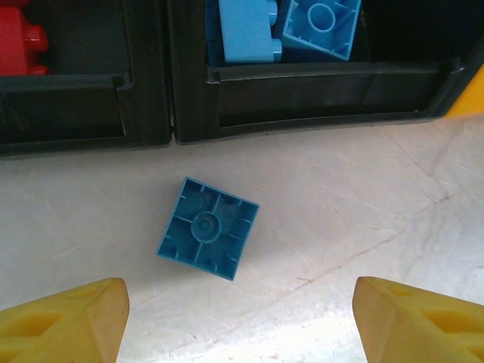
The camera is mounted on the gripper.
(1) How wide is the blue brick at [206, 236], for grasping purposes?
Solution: Around 31 millimetres across.
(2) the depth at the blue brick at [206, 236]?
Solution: I'd say 123 millimetres.
